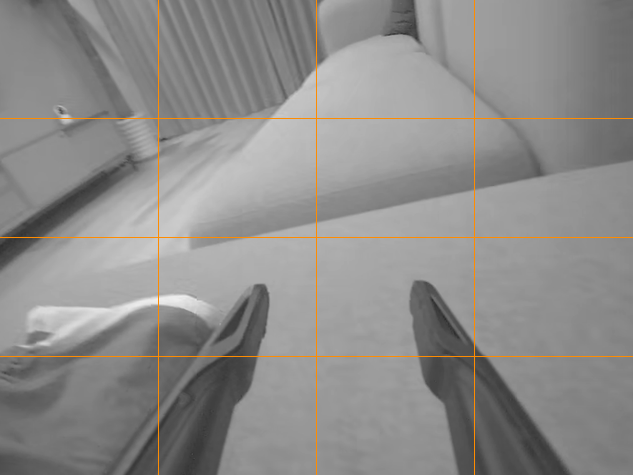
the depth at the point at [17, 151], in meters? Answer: 2.12
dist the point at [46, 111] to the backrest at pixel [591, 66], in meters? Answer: 3.42
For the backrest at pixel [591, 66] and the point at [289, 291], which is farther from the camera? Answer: backrest at pixel [591, 66]
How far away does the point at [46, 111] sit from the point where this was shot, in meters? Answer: 2.77
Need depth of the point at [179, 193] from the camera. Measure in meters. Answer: 2.05
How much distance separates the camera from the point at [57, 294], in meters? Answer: 0.42
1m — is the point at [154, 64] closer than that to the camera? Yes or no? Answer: No
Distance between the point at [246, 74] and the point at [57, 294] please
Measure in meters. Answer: 3.53
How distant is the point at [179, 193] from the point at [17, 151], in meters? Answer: 1.00
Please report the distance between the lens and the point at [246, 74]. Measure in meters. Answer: 3.53
